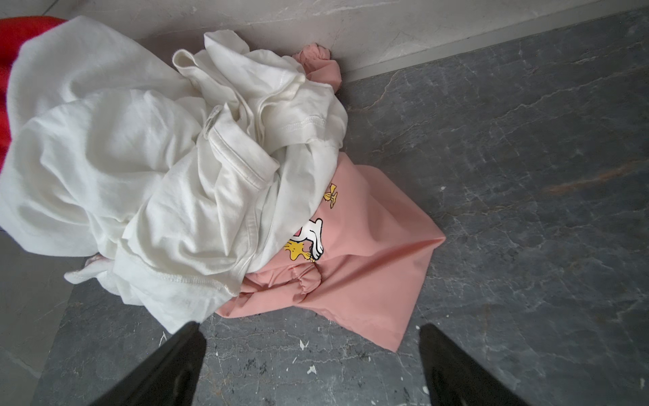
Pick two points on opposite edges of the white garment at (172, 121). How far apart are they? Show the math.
True span: about 30.9 cm
Edges: (95, 277), (217, 31)
Span in pixels = sqrt((217 - 95)^2 + (277 - 31)^2) = 275 px
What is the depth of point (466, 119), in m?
0.246
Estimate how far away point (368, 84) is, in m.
0.316
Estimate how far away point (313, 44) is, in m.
0.320
